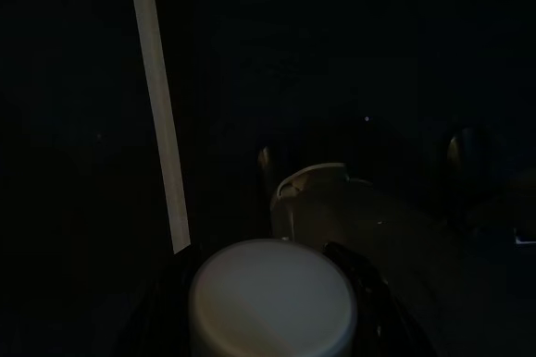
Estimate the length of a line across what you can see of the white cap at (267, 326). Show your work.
Physical span: about 3.2 cm
Edges: (191, 326), (355, 326)
Apparent span = 355 - 191 = 164 px
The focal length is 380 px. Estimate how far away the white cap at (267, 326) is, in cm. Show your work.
Depth = focal length * physical span / apparent span = 380 * 3.2 / 164 = 7.4 cm
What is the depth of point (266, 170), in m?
0.582
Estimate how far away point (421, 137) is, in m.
0.576
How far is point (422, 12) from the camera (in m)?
0.542
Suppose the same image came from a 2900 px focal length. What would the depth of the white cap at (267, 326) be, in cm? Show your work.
Depth = focal length * physical span / apparent span = 2900 * 3.2 / 164 = 56.6 cm
